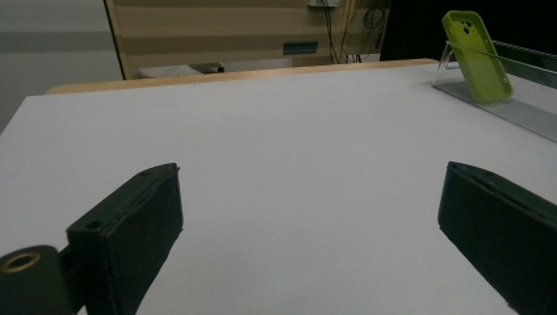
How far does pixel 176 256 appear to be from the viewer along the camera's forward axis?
0.178 meters

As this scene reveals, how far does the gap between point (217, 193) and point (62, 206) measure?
111mm

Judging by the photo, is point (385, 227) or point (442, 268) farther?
point (385, 227)

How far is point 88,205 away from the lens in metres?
0.208

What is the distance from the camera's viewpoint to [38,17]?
1.069m

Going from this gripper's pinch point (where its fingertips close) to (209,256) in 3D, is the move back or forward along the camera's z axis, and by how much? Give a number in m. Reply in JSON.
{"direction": "forward", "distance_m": 0.067}

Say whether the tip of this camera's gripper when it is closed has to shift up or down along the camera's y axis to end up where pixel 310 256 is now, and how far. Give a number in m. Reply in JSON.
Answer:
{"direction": "down", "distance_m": 0.057}

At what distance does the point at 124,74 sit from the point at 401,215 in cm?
142.6

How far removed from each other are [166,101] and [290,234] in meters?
0.256

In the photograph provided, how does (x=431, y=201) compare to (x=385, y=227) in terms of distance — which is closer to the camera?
(x=385, y=227)

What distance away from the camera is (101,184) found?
229 mm

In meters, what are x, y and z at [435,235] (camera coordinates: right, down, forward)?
(0.114, 0.057, 0.206)

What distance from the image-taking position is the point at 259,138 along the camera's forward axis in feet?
0.997

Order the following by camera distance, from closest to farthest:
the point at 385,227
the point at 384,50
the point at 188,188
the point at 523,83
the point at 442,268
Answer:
the point at 442,268 < the point at 385,227 < the point at 188,188 < the point at 523,83 < the point at 384,50

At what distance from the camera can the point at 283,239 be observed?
195mm

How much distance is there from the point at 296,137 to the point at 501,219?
244mm

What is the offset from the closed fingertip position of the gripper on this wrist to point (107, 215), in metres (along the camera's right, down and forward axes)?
(-0.048, 0.006, -0.050)

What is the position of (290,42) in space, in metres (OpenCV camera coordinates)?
(0.066, -0.631, 1.561)

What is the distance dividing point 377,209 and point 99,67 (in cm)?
140.3

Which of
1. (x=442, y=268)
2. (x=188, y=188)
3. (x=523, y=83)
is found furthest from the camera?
(x=523, y=83)

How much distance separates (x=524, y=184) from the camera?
0.864 feet

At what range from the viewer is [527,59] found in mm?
399

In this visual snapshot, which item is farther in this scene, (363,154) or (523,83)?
(523,83)

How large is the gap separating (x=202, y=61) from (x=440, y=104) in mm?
1260

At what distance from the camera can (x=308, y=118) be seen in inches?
13.69

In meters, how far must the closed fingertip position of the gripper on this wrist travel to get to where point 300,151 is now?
0.175

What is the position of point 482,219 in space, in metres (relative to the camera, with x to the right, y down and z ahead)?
(0.056, 0.017, 0.078)
